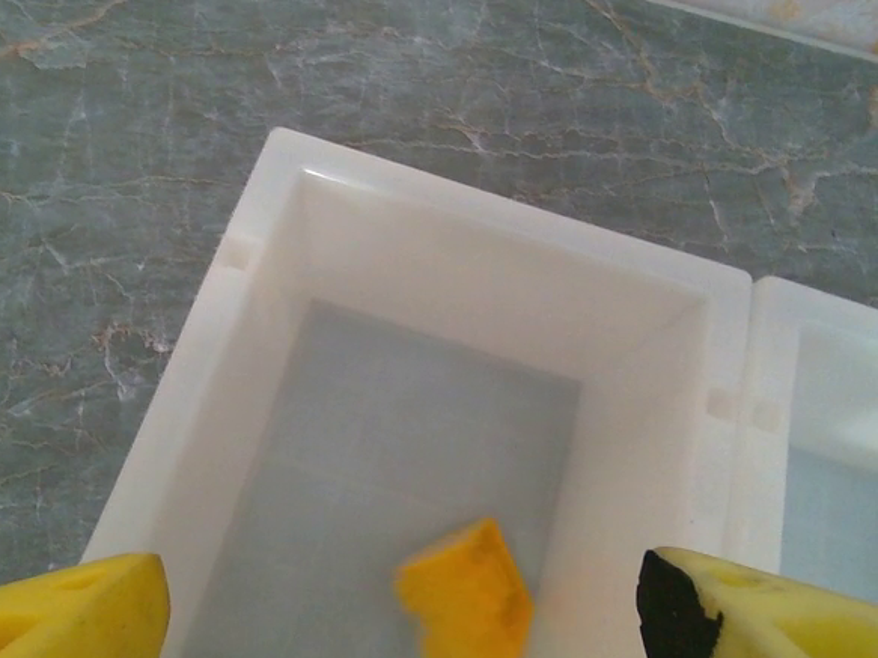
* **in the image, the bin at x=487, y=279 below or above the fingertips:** above
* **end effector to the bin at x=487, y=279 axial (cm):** 9.0
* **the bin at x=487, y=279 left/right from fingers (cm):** 2.5 to the right
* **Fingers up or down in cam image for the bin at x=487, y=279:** up
